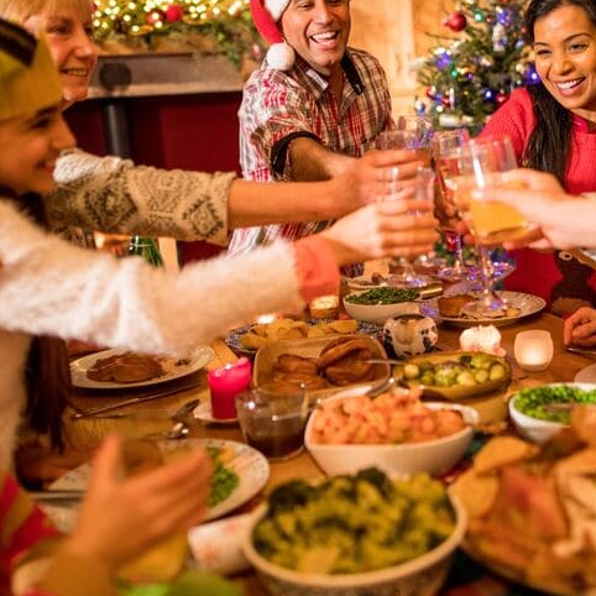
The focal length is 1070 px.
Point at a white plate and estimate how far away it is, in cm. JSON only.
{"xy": [229, 456], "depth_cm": 146.9}
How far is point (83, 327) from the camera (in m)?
1.277
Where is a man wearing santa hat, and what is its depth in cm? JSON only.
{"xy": [309, 80], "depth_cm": 271.6}
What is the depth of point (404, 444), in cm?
135.1
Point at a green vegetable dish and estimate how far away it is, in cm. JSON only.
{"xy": [353, 522], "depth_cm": 115.1}
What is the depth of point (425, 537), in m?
1.139
